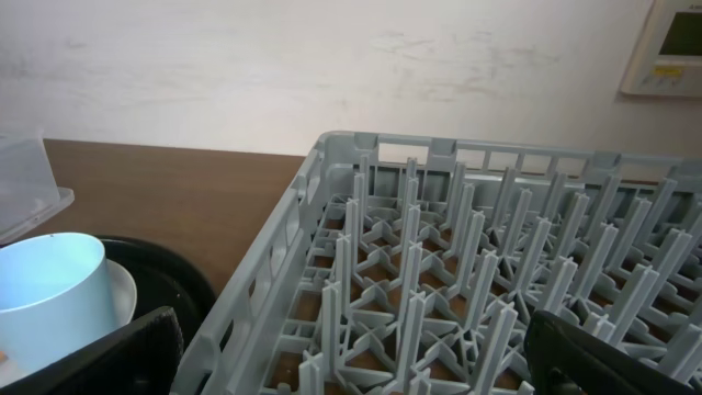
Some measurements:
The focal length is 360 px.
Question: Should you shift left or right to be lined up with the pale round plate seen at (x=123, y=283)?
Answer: left

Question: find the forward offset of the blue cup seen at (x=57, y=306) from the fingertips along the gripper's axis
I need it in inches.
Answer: 3.6

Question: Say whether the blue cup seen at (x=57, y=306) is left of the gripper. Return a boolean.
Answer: True

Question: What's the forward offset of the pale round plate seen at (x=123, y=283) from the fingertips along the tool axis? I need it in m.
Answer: 0.178

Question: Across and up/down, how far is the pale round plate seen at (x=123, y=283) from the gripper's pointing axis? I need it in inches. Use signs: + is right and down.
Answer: [-7.8, 5.0]

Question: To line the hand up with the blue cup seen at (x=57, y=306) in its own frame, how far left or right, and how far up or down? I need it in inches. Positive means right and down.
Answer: [-6.8, 3.0]

